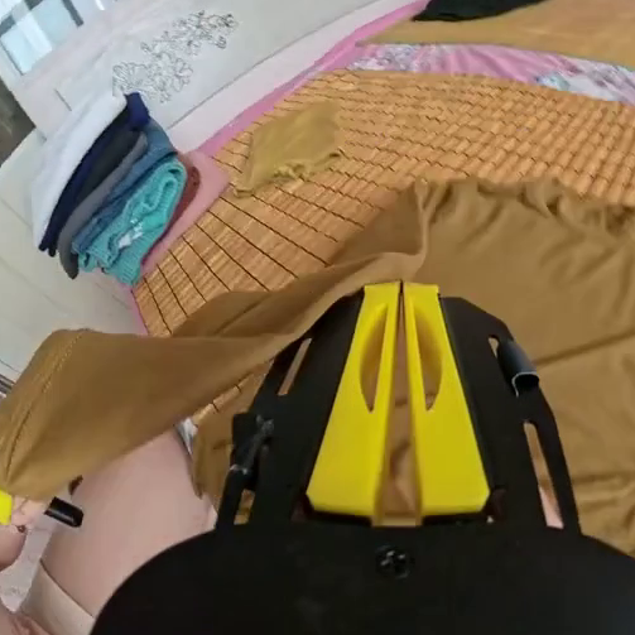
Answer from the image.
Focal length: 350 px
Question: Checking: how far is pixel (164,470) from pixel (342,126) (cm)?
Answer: About 61.6 cm.

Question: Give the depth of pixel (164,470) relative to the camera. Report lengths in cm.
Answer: About 39.1 cm.

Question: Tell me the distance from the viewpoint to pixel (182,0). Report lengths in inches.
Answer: About 27.4 in.

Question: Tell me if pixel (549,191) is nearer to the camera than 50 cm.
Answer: Yes.

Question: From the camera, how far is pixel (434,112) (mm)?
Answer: About 532 mm.

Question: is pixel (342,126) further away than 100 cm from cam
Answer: No.

